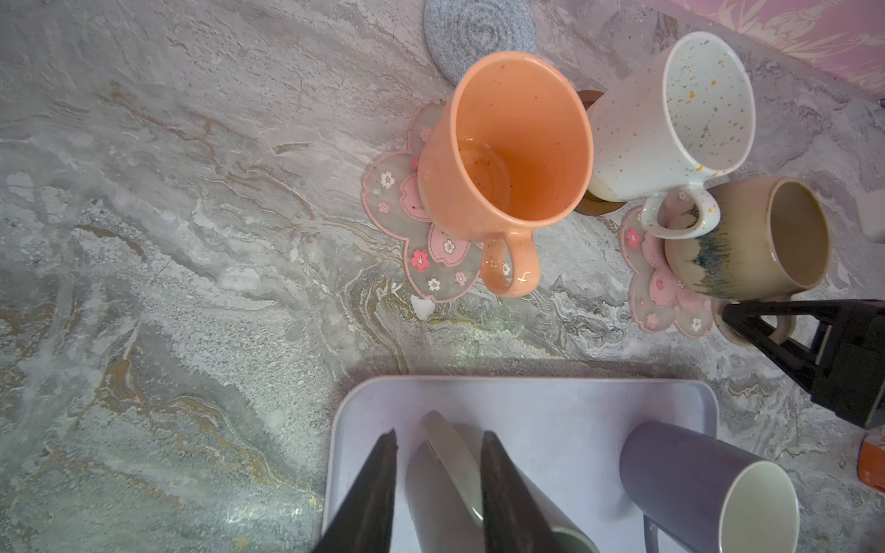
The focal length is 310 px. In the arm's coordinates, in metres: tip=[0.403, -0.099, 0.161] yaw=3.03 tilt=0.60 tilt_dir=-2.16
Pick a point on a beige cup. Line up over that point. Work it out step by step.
Beige cup: pixel (747, 244)
Where the gripper would land: (376, 356)
Gap right in the image ≈ 0.276 m
Gap up in the image ≈ 0.077 m
Image right, in the arm's axes = (cos(yaw), sin(yaw)) = (cos(3.03), sin(3.03)) = (-0.994, 0.111)
Image up, in the arm's axes = (-sin(yaw), cos(yaw)) = (-0.111, -0.994)
Move = gap right × image right + gap up × image up = 0.276 × (-0.994, 0.111) + 0.077 × (-0.111, -0.994) = (-0.283, -0.046) m
Target = tip + move = (0.403, -0.099) + (-0.283, -0.046) = (0.120, -0.145) m
Length of the move = √((-0.283)² + (-0.046)²) = 0.287 m
Lined up before the move (within 0.02 m)? 0.287 ≥ 0.02, so no
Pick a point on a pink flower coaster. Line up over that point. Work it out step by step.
Pink flower coaster: pixel (656, 287)
Where the gripper would land: (376, 356)
Gap right in the image ≈ 0.282 m
Gap up in the image ≈ 0.048 m
Image right, in the arm's axes = (cos(yaw), sin(yaw)) = (cos(3.03), sin(3.03)) = (-0.994, 0.111)
Image up, in the arm's axes = (-sin(yaw), cos(yaw)) = (-0.111, -0.994)
Move = gap right × image right + gap up × image up = 0.282 × (-0.994, 0.111) + 0.048 × (-0.111, -0.994) = (-0.286, -0.016) m
Target = tip + move = (0.403, -0.099) + (-0.286, -0.016) = (0.117, -0.115) m
Length of the move = √((-0.286)² + (-0.016)²) = 0.286 m
Lined up before the move (within 0.02 m)? 0.286 ≥ 0.02, so no
